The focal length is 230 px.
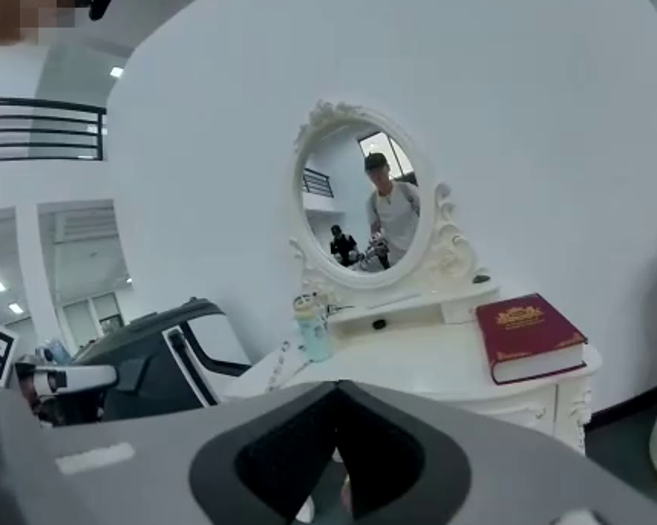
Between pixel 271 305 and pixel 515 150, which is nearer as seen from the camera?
pixel 515 150

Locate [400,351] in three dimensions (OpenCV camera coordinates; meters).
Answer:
(0.200, 0.248, 0.599)

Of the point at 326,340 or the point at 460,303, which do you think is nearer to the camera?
the point at 460,303

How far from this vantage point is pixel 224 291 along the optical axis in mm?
1153

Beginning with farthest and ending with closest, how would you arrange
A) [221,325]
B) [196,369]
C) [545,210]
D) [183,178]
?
[183,178]
[221,325]
[196,369]
[545,210]

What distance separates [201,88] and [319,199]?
985 mm

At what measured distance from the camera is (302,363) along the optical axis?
68.4 centimetres

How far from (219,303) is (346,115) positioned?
42.64 inches

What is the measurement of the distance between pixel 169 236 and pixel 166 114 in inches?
31.32

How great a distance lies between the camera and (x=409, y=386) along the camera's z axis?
0.438 m

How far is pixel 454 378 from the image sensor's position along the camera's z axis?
399mm

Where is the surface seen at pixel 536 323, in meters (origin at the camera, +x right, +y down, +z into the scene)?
(0.426, 0.122, 0.362)

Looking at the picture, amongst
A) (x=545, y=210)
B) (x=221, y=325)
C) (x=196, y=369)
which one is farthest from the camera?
(x=221, y=325)

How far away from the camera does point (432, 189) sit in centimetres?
67.3

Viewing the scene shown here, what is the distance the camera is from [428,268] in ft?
2.359

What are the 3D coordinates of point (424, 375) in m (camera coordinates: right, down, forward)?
(0.213, 0.251, 0.453)

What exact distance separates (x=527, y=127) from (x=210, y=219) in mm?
1354

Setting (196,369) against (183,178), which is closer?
(196,369)

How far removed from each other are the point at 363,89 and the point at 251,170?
0.553 metres

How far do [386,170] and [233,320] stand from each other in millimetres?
1024

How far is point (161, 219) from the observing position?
133.0 centimetres

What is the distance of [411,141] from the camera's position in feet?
2.212

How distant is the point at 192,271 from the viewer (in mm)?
1254
